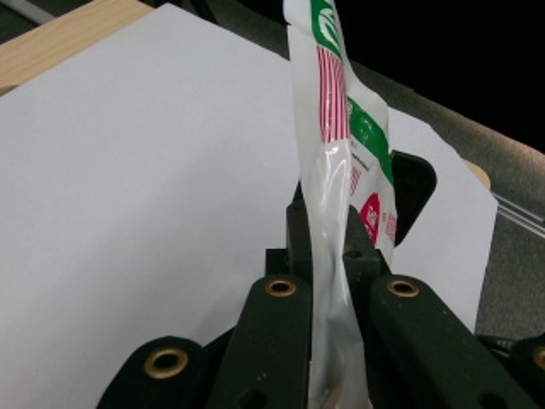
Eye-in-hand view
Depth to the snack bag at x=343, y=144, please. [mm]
Estimated at 92 millimetres.

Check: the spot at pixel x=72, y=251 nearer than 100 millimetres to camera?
no

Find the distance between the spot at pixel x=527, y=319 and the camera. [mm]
Around 990 millimetres.

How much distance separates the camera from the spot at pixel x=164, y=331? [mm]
281 millimetres.

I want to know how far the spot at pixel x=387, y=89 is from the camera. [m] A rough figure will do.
It's about 1.44 metres away.

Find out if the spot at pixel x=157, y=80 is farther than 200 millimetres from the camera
yes

